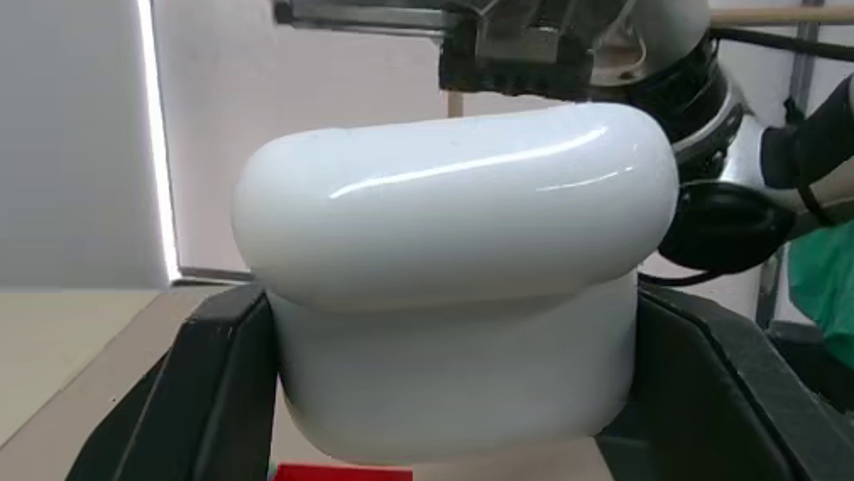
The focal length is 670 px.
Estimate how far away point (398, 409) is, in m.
0.090
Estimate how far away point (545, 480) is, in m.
0.367
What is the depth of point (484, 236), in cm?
7.4
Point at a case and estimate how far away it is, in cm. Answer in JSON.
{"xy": [455, 292], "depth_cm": 7.8}
